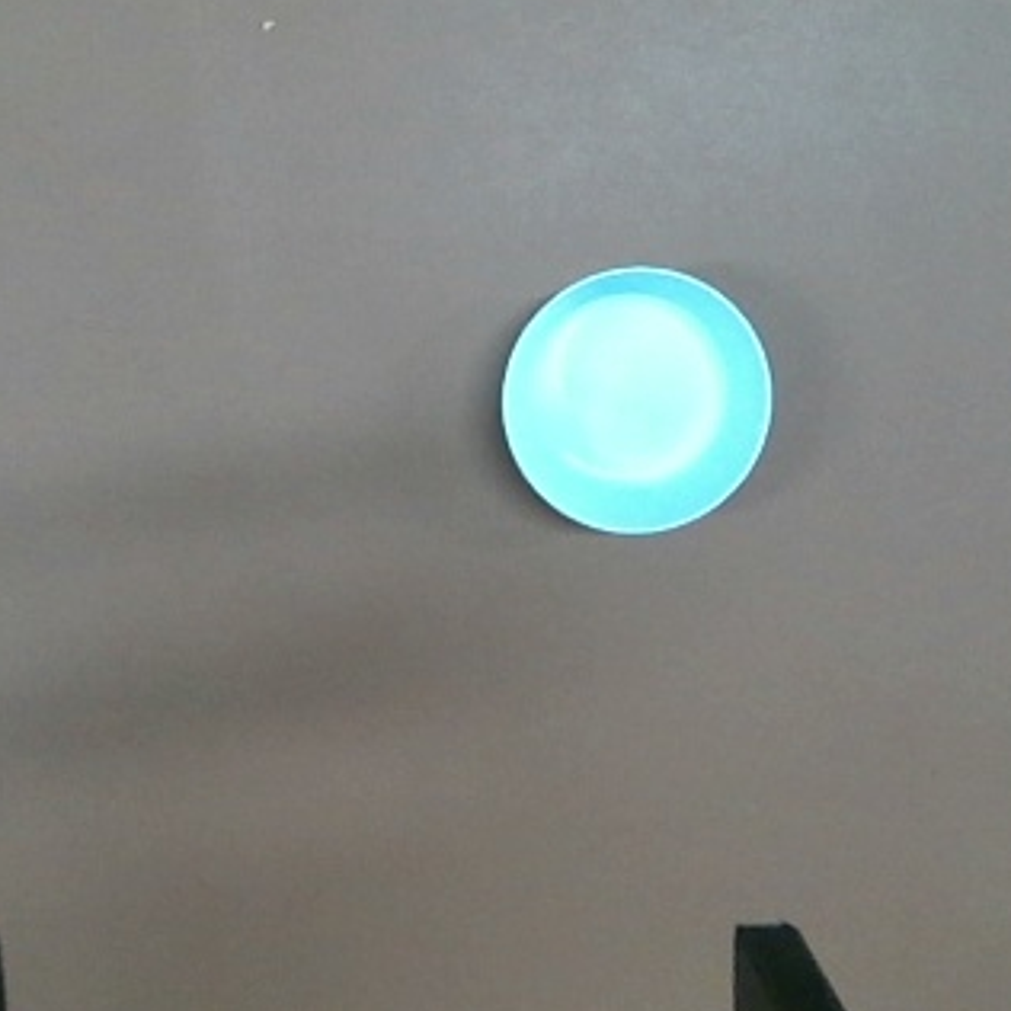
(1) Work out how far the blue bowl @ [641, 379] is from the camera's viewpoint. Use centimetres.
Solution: 58.2
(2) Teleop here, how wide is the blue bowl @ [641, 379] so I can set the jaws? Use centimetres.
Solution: 12.1
